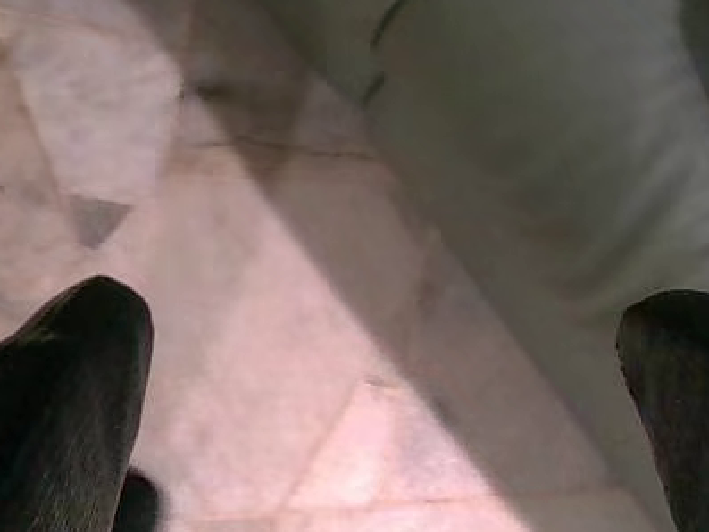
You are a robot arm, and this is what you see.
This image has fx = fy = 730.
(1) distance camera point (150, 136)
Answer in inches.
Solution: 25.9 in
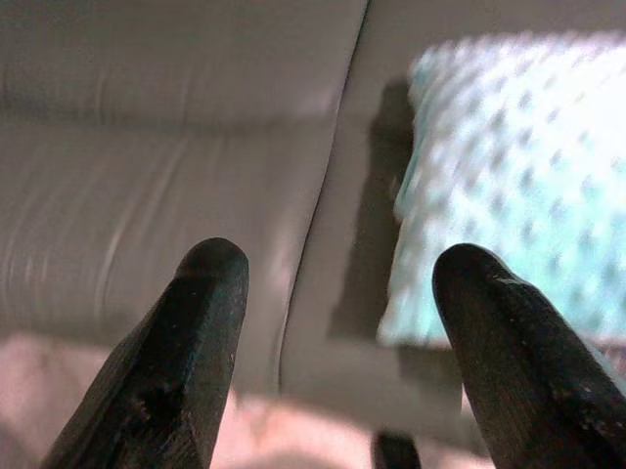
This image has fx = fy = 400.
(2) distance camera point (277, 414)
Answer in inches.
Solution: 27.6 in
